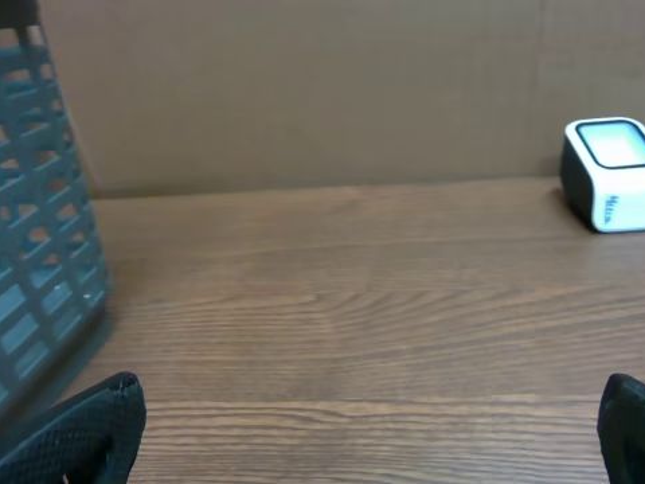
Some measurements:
### Left or right of the claw is the grey gridded basket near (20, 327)?
left

### By how much should the gripper move forward to bring its tips level with the grey gridded basket? In centimetres, please.
15.1

